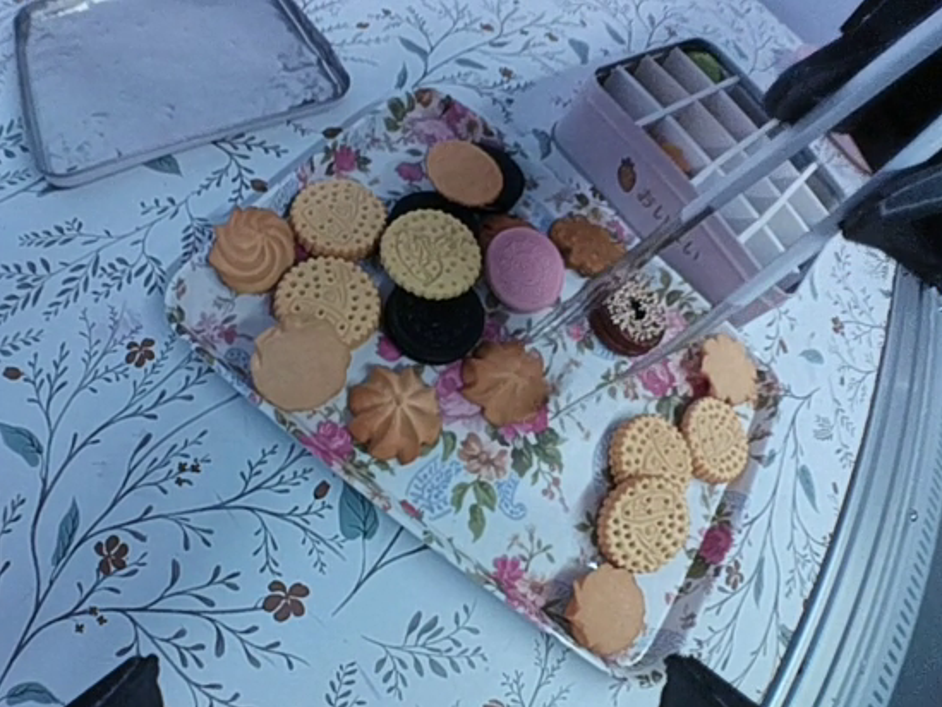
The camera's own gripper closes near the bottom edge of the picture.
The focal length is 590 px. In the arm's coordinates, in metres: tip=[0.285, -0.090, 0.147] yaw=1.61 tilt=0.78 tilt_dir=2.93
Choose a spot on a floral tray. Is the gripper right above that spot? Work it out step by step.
Floral tray: pixel (477, 495)
Spot straight below the gripper: (329, 631)
Offset right in the image: about 0.064 m
Offset up in the image: about 0.061 m
Image right, in the arm's axes = (cos(yaw), sin(yaw)) = (cos(1.61), sin(1.61)) = (-0.039, 0.999)
Image up, in the arm's axes = (-sin(yaw), cos(yaw)) = (-0.999, -0.039)
Move = offset right * image right + offset up * image up = 0.064 * (-0.039, 0.999) + 0.061 * (-0.999, -0.039) = (-0.063, 0.062) m
Target = tip + move = (0.285, -0.090) + (-0.063, 0.062) = (0.222, -0.028) m
Distance to move = sqrt((-0.063)^2 + 0.062^2) = 0.088 m
Lined up (within 0.02 m)? 0.088 >= 0.02, so no
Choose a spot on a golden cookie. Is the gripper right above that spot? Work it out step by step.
Golden cookie: pixel (714, 435)
Spot straight below the gripper: (329, 631)
Offset right in the image: about 0.201 m
Offset up in the image: about 0.091 m
Image right, in the arm's axes = (cos(yaw), sin(yaw)) = (cos(1.61), sin(1.61)) = (-0.039, 0.999)
Image up, in the arm's axes = (-sin(yaw), cos(yaw)) = (-0.999, -0.039)
Move = offset right * image right + offset up * image up = 0.201 * (-0.039, 0.999) + 0.091 * (-0.999, -0.039) = (-0.099, 0.197) m
Target = tip + move = (0.285, -0.090) + (-0.099, 0.197) = (0.186, 0.107) m
Distance to move = sqrt((-0.099)^2 + 0.197^2) = 0.220 m
Lined up (within 0.02 m)? 0.220 >= 0.02, so no
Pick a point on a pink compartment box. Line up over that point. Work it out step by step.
Pink compartment box: pixel (668, 119)
Spot straight below the gripper: (329, 631)
Offset right in the image: about 0.188 m
Offset up in the image: about 0.283 m
Image right, in the arm's axes = (cos(yaw), sin(yaw)) = (cos(1.61), sin(1.61)) = (-0.039, 0.999)
Image up, in the arm's axes = (-sin(yaw), cos(yaw)) = (-0.999, -0.039)
Move = offset right * image right + offset up * image up = 0.188 * (-0.039, 0.999) + 0.283 * (-0.999, -0.039) = (-0.290, 0.177) m
Target = tip + move = (0.285, -0.090) + (-0.290, 0.177) = (-0.005, 0.087) m
Distance to move = sqrt((-0.290)^2 + 0.177^2) = 0.340 m
Lined up already (within 0.02 m)? 0.340 >= 0.02, so no
